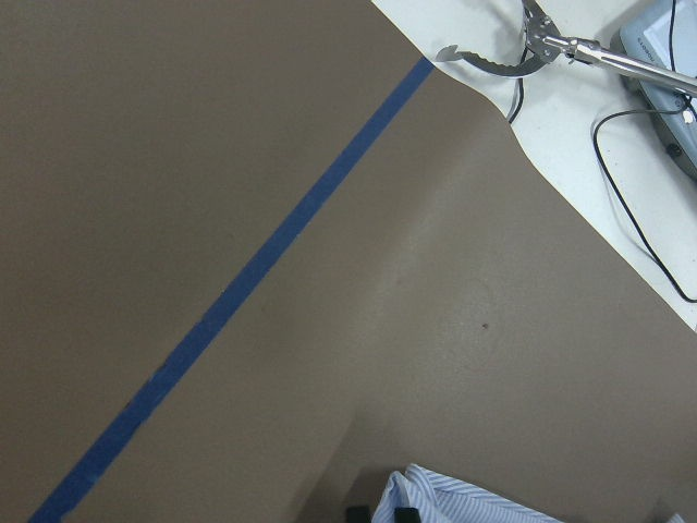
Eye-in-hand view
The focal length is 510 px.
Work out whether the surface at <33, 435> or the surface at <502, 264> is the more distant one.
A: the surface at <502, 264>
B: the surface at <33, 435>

A: the surface at <502, 264>

